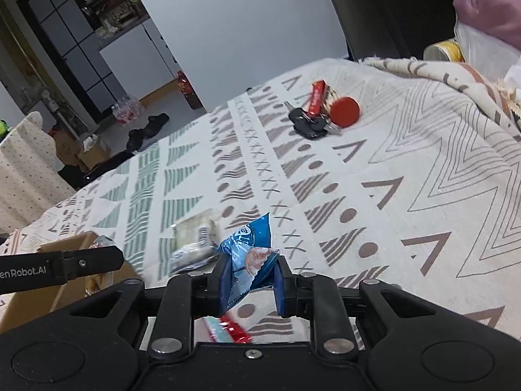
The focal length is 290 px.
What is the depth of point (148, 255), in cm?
38.0
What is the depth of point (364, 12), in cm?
49.3
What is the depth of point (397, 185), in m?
0.28
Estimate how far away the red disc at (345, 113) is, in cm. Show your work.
Actual size ≈ 3.9 cm
Opposite edges: (338, 98), (350, 125)
Size in pixels = sqrt((350 - 338)^2 + (125 - 98)^2) = 30 px
Distance from the camera = focal length * actual size / size in pixels = 290 * 3.9 / 30 = 37.7 cm
